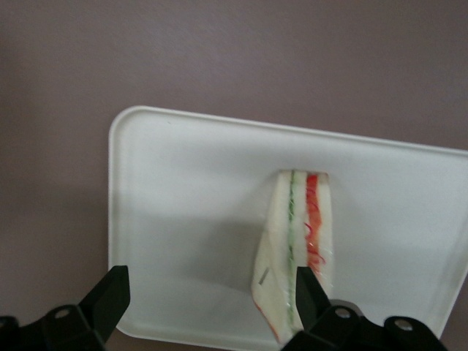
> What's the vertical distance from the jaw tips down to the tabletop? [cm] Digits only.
13.3
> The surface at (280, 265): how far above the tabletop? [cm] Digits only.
5.8
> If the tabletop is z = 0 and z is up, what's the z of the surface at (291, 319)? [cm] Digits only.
8.1
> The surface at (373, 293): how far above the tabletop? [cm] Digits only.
0.0
